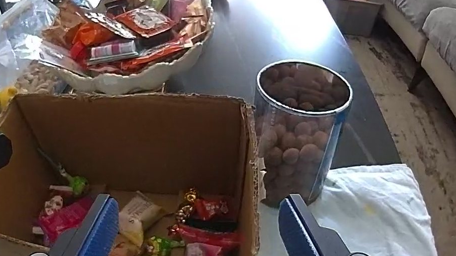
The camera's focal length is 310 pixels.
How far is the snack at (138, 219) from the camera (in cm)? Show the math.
Physical size ≈ 3.3 cm
Edges: (123, 208), (149, 227)
Size in pixels = √((149 − 123)² + (227 − 208)²) = 32 px
Distance from the camera = focal length × physical size / size in pixels = 310 × 3.3 / 32 = 32.0 cm
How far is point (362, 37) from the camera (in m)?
1.439
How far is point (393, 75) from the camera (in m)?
1.183
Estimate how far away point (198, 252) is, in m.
0.252
